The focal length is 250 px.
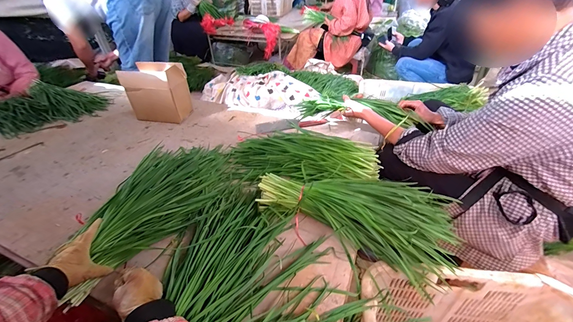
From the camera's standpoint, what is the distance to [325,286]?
1.716 ft

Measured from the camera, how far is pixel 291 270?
0.54 metres

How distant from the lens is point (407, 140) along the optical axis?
72.1 cm

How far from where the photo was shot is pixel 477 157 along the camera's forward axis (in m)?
0.62

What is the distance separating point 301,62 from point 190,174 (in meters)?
1.82

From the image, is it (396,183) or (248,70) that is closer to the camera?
(396,183)

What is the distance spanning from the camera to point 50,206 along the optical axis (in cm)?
73.5

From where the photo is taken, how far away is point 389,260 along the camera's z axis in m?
0.59

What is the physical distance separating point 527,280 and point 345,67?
79.22 inches

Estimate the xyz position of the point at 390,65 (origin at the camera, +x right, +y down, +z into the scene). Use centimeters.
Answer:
(91.3, -83.9, 220.3)

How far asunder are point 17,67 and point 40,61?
2.098ft

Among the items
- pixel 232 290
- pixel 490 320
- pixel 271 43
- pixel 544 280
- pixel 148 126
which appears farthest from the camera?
pixel 271 43

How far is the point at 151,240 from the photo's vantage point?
0.60 m

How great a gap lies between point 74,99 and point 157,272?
1176 mm

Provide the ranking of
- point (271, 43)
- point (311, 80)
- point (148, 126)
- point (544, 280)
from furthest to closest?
point (271, 43), point (311, 80), point (148, 126), point (544, 280)

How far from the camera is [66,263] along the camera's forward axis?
1.589 feet

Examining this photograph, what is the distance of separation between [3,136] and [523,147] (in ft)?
5.83

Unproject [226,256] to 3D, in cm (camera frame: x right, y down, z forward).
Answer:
(-12.8, 20.5, 53.9)

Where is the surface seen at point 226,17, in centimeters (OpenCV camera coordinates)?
(-53.1, -127.2, 222.5)

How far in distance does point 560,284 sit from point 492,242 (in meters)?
0.15

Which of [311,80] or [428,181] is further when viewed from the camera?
[311,80]

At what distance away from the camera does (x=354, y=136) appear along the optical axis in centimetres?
95.6

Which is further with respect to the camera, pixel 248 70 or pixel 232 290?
pixel 248 70
